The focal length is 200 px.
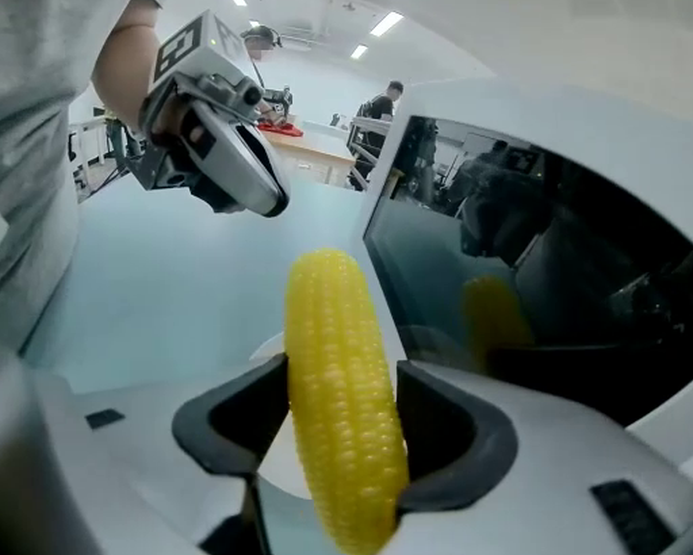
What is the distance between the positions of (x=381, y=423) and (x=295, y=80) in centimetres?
663.4

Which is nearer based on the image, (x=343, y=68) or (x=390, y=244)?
(x=390, y=244)

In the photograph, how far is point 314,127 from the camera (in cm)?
343.4

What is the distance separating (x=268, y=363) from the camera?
0.099m

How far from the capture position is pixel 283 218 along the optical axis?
1.247ft

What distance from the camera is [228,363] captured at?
0.181 m

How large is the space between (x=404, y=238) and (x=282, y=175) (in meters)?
0.127

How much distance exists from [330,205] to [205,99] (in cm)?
38.3

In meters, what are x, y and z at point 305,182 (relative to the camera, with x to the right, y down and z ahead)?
(-0.121, -0.275, 0.545)

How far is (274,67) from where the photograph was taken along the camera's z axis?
3.581m

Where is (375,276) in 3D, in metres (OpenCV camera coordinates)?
(0.034, 0.000, 0.238)

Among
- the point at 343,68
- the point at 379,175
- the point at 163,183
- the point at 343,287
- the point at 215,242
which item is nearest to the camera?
the point at 343,287

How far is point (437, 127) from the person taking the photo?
128 mm

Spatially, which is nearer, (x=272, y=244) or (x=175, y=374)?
(x=175, y=374)

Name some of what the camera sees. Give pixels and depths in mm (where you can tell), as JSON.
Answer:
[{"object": "dark glass door", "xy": [550, 270]}, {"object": "white plate", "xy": [278, 446]}, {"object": "yellow corn cob", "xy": [344, 405], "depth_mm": 92}]

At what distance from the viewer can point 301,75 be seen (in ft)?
12.496

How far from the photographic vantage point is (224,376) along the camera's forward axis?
0.079 m

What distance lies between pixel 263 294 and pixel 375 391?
19.8cm
